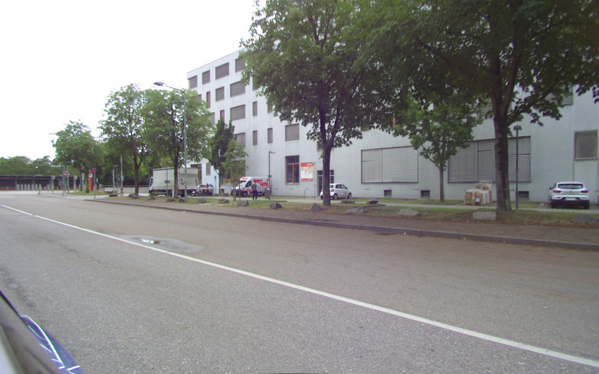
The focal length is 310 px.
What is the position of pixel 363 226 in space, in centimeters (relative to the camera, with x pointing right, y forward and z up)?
(233, 1055, -134)

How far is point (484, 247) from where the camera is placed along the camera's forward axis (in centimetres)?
724

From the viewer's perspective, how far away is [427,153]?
2487 centimetres

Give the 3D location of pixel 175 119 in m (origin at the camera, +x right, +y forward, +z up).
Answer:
(-9.97, 25.96, 5.40)

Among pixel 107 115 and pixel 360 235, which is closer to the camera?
pixel 360 235

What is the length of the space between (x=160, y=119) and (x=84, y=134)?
31.2 meters

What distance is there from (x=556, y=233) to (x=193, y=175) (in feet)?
116

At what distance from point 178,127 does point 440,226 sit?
26108 mm

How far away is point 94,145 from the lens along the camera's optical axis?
4238 centimetres

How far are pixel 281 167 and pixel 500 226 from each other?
3142 centimetres

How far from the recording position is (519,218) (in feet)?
34.0

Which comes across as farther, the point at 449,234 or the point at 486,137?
the point at 486,137

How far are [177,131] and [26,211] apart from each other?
37.0 ft

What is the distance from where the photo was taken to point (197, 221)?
1363cm

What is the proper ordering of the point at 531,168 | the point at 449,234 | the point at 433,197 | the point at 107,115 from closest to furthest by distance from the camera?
1. the point at 449,234
2. the point at 531,168
3. the point at 433,197
4. the point at 107,115

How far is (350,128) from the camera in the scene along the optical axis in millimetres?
15666

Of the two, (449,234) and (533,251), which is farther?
(449,234)

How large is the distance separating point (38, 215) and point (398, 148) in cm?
2780

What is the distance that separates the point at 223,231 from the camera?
10.6 metres

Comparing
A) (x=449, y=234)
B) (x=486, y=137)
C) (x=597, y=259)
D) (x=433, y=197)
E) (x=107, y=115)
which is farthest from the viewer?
(x=107, y=115)

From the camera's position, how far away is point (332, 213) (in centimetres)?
1456

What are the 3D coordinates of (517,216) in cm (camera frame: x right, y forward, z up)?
(761, 1065, -101)

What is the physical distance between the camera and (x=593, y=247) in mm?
6833
